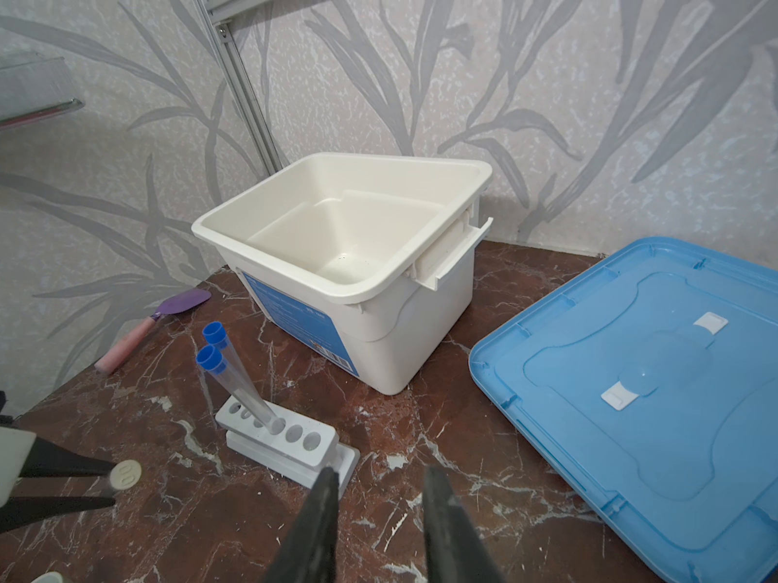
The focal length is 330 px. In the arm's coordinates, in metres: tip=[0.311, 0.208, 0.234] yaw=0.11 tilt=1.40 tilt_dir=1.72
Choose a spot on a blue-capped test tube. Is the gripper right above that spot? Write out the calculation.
Blue-capped test tube: pixel (234, 379)
Going straight down, the gripper lands: below the picture
Gap right in the picture ≈ -0.135 m
Gap up in the picture ≈ 0.128 m
Picture right, in the arm's axes = (cos(yaw), sin(yaw)) = (cos(0.11), sin(0.11)) = (0.994, 0.110)
Picture up, in the arm's axes = (-sin(yaw), cos(yaw)) = (-0.110, 0.994)
Move = gap right × picture right + gap up × picture up = -0.135 × (0.994, 0.110) + 0.128 × (-0.110, 0.994) = (-0.148, 0.112) m
New position = tip + move = (0.311, 0.208) + (-0.148, 0.112) = (0.163, 0.320) m
Distance to move = √((-0.148)² + 0.112²) = 0.186 m
Lined up (within 0.02 m)? 0.186 ≥ 0.02, so no
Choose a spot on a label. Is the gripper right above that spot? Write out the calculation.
Label: pixel (306, 322)
Going straight down, the gripper lands: below the picture
Gap right in the picture ≈ -0.113 m
Gap up in the picture ≈ 0.242 m
Picture right, in the arm's axes = (cos(yaw), sin(yaw)) = (cos(0.11), sin(0.11)) = (0.994, 0.110)
Picture up, in the arm's axes = (-sin(yaw), cos(yaw)) = (-0.110, 0.994)
Move = gap right × picture right + gap up × picture up = -0.113 × (0.994, 0.110) + 0.242 × (-0.110, 0.994) = (-0.139, 0.228) m
New position = tip + move = (0.311, 0.208) + (-0.139, 0.228) = (0.172, 0.436) m
Distance to move = √((-0.139)² + 0.228²) = 0.267 m
Lined up (within 0.02 m)? 0.267 ≥ 0.02, so no
